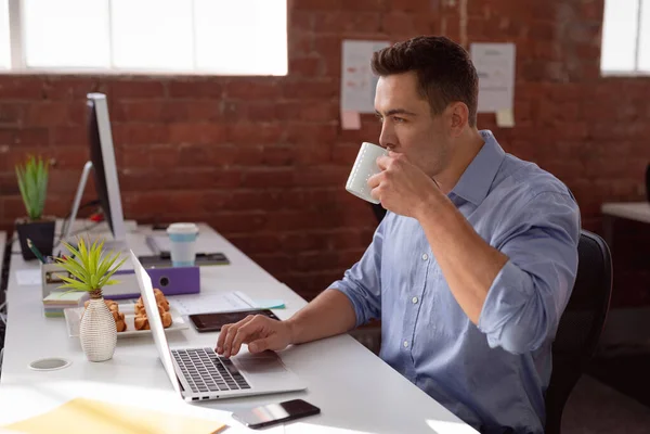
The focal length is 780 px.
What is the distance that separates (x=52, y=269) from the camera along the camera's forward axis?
6.12 ft

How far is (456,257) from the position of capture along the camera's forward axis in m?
1.29

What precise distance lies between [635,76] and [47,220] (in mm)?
2744

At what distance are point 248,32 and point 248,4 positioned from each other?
4.5 inches

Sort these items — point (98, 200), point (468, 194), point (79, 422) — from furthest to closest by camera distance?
point (98, 200), point (468, 194), point (79, 422)

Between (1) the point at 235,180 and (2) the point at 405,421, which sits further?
(1) the point at 235,180

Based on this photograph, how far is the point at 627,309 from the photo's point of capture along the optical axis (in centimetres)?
384

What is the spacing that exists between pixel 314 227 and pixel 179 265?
1213 millimetres

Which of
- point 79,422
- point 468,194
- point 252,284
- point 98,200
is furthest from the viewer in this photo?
point 98,200

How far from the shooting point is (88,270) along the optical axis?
1.50 m

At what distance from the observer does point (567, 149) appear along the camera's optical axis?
366 cm

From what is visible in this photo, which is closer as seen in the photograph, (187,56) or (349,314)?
(349,314)

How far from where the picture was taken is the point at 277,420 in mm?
1186

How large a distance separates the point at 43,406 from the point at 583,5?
10.3 ft

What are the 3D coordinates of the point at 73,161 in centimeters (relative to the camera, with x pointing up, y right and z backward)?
(22, -100, -311)

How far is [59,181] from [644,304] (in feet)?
9.19

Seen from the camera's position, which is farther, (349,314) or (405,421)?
(349,314)

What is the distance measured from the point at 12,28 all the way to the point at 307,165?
1.30m

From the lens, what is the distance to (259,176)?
10.9ft

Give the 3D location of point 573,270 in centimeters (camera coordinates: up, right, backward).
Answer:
(-9, 43, -135)

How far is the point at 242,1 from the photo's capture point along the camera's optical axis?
131 inches

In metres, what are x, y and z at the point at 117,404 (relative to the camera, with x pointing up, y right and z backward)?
(-0.30, -0.33, -1.26)

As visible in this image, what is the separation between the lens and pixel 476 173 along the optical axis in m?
1.57
